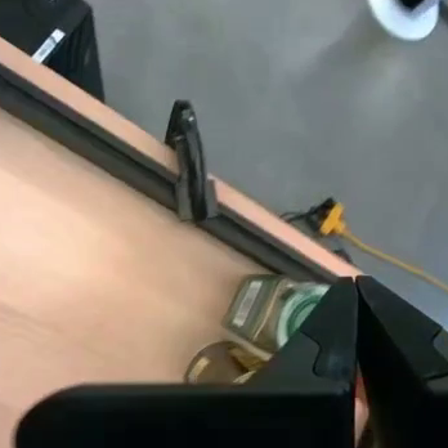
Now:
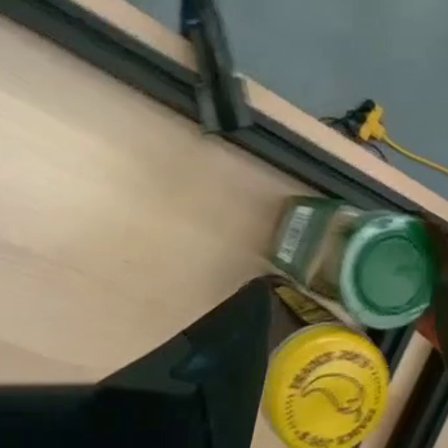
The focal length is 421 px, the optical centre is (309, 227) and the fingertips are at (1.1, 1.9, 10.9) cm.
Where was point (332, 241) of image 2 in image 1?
[273, 308]
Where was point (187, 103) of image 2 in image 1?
[168, 197]
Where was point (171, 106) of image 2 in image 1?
[155, 198]
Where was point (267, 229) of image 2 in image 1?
[226, 302]
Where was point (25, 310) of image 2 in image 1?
[4, 364]
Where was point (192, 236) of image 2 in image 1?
[160, 304]
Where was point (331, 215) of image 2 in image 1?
[275, 287]
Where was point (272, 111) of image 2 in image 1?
[235, 206]
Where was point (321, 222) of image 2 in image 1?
[267, 293]
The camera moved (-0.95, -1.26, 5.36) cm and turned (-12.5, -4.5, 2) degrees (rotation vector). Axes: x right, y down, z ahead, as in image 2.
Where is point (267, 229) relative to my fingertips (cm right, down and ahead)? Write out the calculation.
Match in image 1: (226, 302)
Lens distortion: small
Corrected for the turn = (226, 302) rotated by (12.5, 4.5, -2) degrees = (262, 211)
Shift in y = 211 - 229 = -18 px
Pixels from centre = 211 - 227 = -16 px
Depth = (focal length * move down - pixels from centre * move ahead) / shift = (421 * (-1.26) - (-16) * 5.36) / (-18) = (-530.46 - (-85.76)) / (-18) = -444.7 / (-18) = 24.7 cm
Right of the camera = (x - centre x) * depth / focal length = (267 - 309) * 24.7 / 421 = -2.5 cm
Down from the camera = (y - centre y) * depth / focal length = (229 - 227) * 24.7 / 421 = 0.1 cm
Offset = (right, down, depth) - fingertips = (-2.5, 0.1, 24.7) - (1.1, 1.9, 10.9) = (-3.6, -1.8, 13.8) cm
Would the fingertips close on that exact spot? no
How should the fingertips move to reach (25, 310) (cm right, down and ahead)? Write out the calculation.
Match in image 1: (4, 364)
Lens distortion: small
Corrected for the turn = (4, 364) rotated by (12.5, 4.5, -2) degrees = (67, 272)
Shift in x = 67 - 25 = 42 px
Pixels from centre = 67 - 309 = -242 px
Depth = (focal length * move right - pixels from centre * move ahead) / shift = (421 * (-0.95) - (-242) * 5.36) / 42 = (-399.95 - (-1297.12)) / 42 = 897.17 / 42 = 21.4 cm
Right of the camera ~ -14.6 cm
Down from the camera ~ 4.3 cm
Offset = (right, down, depth) - fingertips = (-14.6, 4.3, 21.4) - (1.1, 1.9, 10.9) = (-15.7, 2.4, 10.5) cm
Would the fingertips close on that exact spot? no
